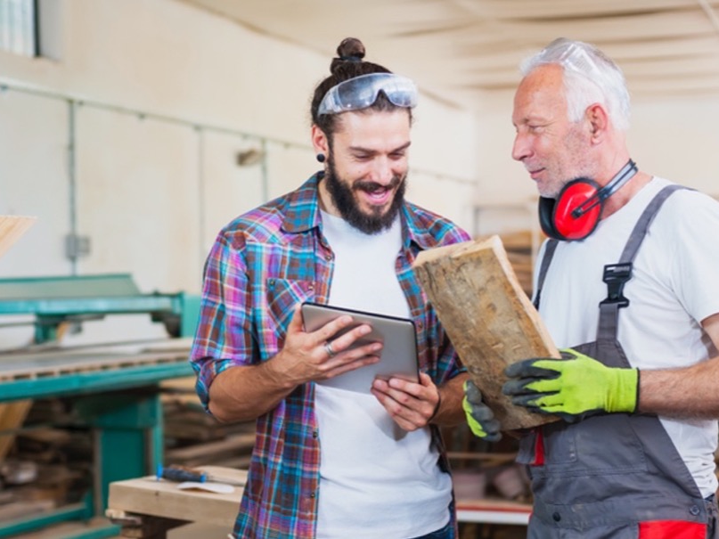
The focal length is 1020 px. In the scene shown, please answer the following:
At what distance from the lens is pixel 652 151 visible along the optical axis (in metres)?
12.1

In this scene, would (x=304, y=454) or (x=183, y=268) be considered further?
(x=183, y=268)

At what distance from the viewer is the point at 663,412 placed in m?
1.69

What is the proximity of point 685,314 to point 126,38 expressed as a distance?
5.68 meters

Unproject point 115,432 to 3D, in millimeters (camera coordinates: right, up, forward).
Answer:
(-1170, -781, 4928)

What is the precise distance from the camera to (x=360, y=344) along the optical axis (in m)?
1.87

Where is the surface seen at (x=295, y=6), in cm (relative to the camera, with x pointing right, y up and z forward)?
(-47, 194, 757)

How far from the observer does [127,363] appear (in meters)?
4.63

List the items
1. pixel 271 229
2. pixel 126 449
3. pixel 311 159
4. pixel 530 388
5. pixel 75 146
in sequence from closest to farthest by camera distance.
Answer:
pixel 530 388, pixel 271 229, pixel 126 449, pixel 75 146, pixel 311 159

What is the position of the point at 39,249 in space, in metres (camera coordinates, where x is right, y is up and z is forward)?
(-1.91, 0.12, 6.16)

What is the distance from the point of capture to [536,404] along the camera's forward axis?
67.4 inches

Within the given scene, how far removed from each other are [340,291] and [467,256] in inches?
19.4

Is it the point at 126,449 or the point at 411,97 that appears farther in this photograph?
the point at 126,449

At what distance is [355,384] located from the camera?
2.02m

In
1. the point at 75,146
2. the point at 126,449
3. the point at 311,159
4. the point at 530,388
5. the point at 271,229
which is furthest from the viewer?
the point at 311,159

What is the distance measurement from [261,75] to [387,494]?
666 centimetres

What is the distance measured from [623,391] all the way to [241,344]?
76 centimetres

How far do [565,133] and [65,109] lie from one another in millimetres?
5011

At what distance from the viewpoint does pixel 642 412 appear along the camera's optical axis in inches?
68.6

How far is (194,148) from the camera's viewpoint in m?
7.44

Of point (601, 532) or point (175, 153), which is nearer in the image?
point (601, 532)

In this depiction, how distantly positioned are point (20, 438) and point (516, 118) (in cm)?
503

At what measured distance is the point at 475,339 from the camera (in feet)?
5.74
